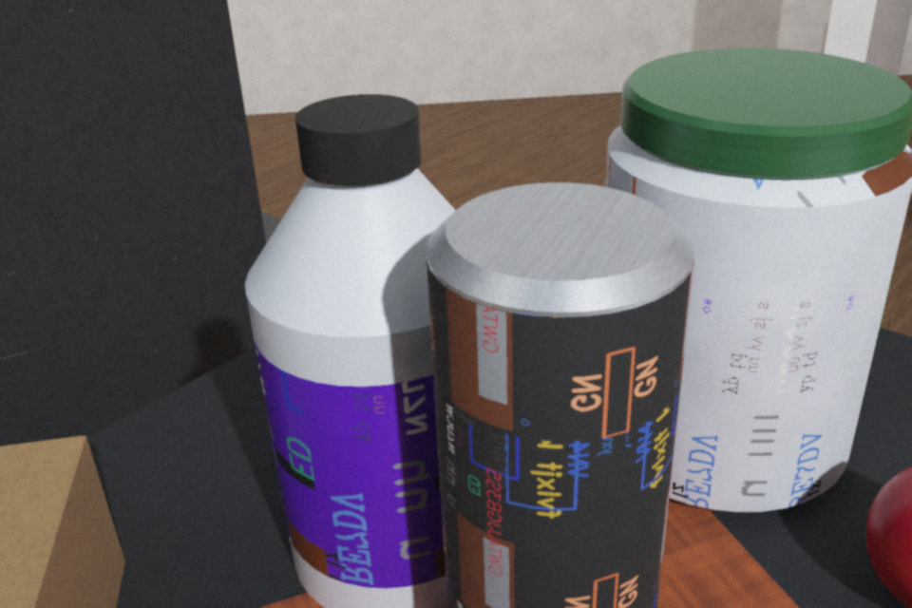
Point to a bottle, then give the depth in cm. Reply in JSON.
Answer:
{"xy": [355, 358], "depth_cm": 21.4}

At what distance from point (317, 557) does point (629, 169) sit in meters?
0.143

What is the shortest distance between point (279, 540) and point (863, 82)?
22.7 cm

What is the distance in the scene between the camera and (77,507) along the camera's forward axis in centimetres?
24.4

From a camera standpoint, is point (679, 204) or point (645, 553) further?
point (679, 204)

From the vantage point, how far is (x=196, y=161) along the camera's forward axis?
0.642m

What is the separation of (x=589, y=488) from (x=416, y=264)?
0.229ft

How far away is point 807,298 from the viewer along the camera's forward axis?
248 millimetres

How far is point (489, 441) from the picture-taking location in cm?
17.7

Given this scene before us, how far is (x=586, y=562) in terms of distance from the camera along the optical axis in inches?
7.41

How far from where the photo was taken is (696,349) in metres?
0.263

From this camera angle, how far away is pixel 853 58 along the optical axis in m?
2.088

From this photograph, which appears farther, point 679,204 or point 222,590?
point 222,590

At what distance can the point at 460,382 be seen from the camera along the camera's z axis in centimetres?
17.6

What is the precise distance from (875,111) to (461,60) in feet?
11.382

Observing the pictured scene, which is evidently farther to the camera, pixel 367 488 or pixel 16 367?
pixel 16 367

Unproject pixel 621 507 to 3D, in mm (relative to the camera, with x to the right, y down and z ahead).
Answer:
(34, 42, 183)

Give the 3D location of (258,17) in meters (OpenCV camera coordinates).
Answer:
(-0.755, -1.097, 3.438)
